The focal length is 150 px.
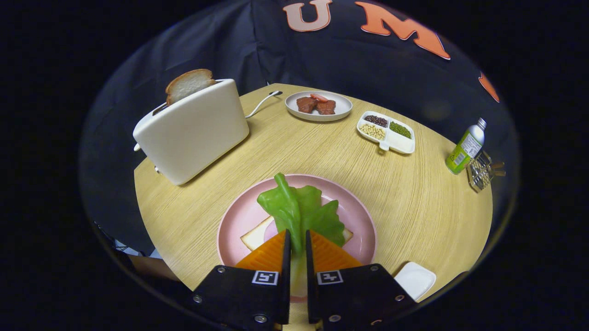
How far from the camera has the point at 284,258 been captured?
0.09 metres

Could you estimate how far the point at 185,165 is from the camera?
226mm

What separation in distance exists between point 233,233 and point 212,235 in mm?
53

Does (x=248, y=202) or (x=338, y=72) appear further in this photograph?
(x=338, y=72)

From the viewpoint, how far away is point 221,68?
0.63 meters

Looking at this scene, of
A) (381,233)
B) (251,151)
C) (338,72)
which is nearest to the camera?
(381,233)

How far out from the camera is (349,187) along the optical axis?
24.5cm

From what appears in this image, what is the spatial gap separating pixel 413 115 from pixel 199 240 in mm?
791

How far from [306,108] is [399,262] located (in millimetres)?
453

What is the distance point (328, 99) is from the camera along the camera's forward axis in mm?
465

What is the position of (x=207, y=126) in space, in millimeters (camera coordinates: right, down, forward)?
(-163, -94, 224)

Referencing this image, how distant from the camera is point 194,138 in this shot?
21.6 centimetres

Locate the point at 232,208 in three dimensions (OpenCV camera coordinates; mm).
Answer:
(-94, 60, 194)

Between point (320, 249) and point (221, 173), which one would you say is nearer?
point (320, 249)

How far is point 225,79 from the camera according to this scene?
0.734 feet

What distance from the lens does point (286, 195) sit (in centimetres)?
16.0

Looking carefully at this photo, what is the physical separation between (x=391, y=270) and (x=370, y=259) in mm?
68

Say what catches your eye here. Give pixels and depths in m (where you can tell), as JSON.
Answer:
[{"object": "leafy greens", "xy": [299, 209]}, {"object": "toaster slice", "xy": [187, 84], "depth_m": 0.155}, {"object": "pink plate", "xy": [363, 225], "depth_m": 0.175}, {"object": "counter", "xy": [428, 197]}, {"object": "bread slice", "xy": [254, 235], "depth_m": 0.166}]
